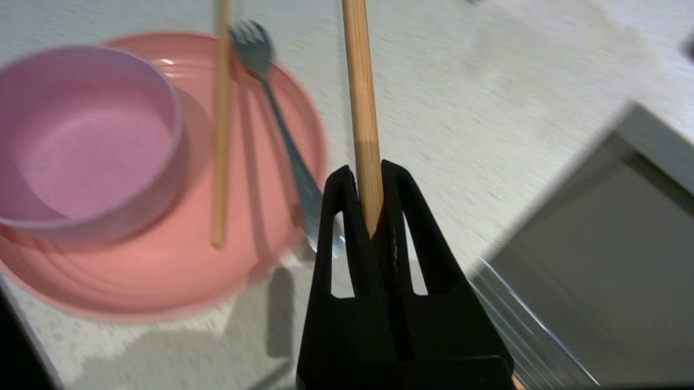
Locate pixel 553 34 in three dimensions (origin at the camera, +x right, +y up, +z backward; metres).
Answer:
(0.179, 0.140, -0.341)

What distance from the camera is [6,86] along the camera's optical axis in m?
0.212

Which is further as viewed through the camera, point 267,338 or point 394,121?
point 394,121

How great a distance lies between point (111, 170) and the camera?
247mm

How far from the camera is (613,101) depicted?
12.43 inches

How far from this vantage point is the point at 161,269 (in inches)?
9.05

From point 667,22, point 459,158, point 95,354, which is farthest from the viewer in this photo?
point 667,22

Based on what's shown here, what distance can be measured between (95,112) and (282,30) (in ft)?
0.500

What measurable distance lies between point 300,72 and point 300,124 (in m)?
0.055

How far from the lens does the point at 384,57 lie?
0.310 metres

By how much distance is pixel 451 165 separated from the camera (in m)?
0.274

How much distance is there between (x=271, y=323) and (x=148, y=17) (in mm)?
268

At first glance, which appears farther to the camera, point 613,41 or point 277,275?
point 613,41

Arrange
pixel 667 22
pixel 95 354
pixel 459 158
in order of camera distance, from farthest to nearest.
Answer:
1. pixel 667 22
2. pixel 459 158
3. pixel 95 354

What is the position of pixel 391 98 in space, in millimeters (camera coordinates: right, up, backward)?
(33, 72, -295)

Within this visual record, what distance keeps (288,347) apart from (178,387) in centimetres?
5.9

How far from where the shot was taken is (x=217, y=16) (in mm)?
323

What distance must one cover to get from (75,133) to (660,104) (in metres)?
0.439

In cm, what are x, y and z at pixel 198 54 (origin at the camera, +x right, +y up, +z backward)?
(-10.9, 10.2, -28.4)

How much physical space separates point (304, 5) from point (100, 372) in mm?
301

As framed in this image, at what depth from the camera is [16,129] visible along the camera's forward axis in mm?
224

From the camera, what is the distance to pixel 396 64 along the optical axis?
30.8 centimetres
